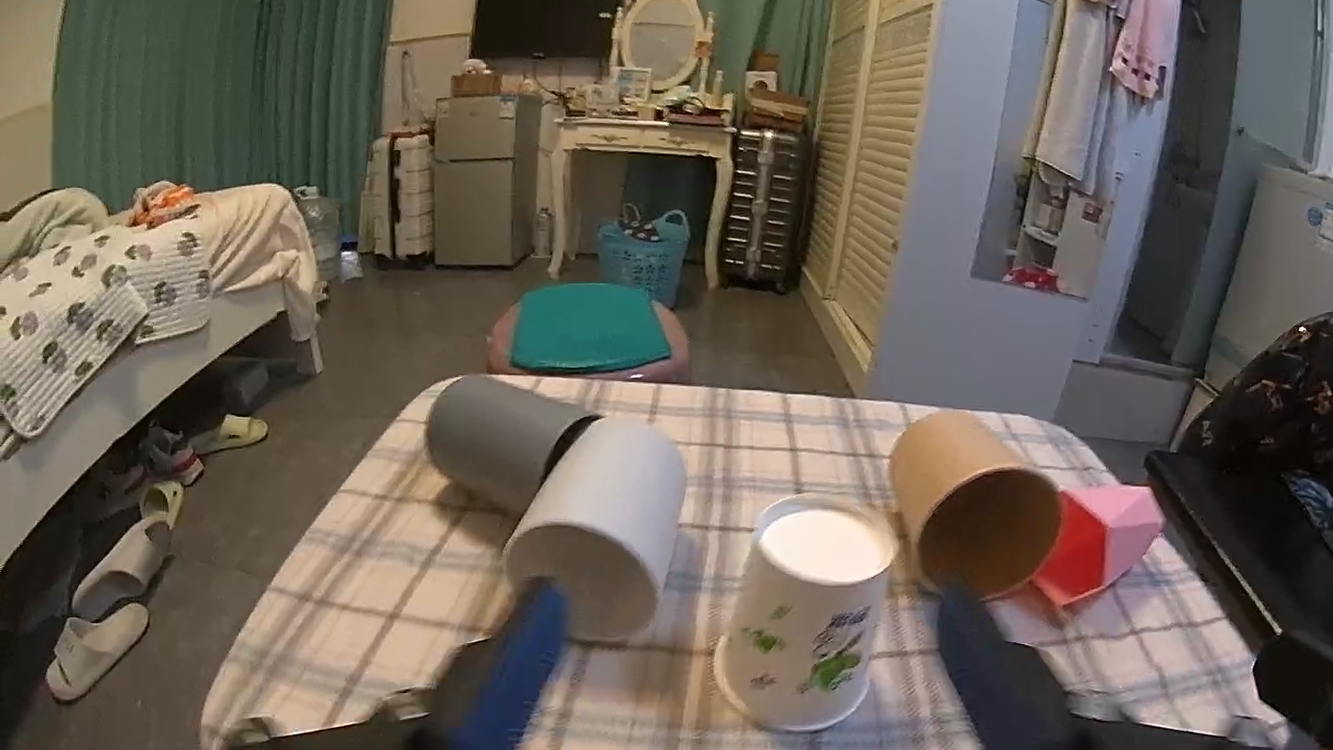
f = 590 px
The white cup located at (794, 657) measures 54 mm across.
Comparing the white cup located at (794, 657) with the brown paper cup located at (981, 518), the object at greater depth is the brown paper cup.
